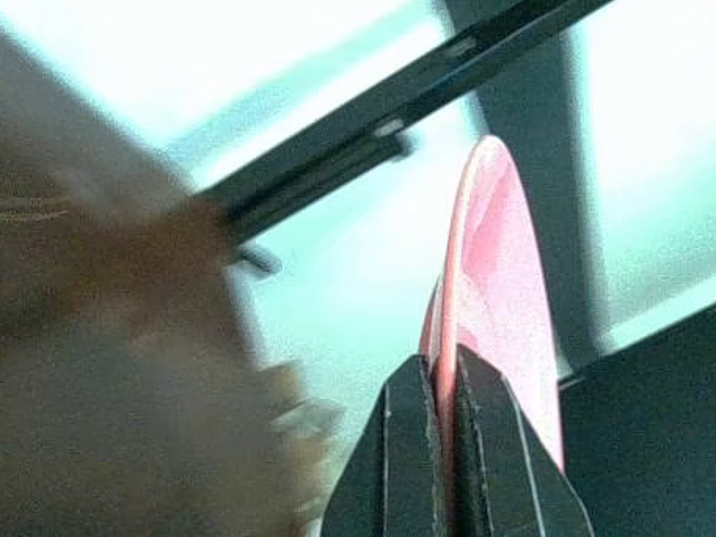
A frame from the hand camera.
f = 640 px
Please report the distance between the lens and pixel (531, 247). Approximately 213 mm.
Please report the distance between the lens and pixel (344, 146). Approximately 827 mm.
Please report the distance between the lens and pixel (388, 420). Approximately 86 mm.
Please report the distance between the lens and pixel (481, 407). Approximately 85 mm.
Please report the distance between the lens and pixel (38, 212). Approximately 332 mm.
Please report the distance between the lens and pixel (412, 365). Approximately 100 mm.
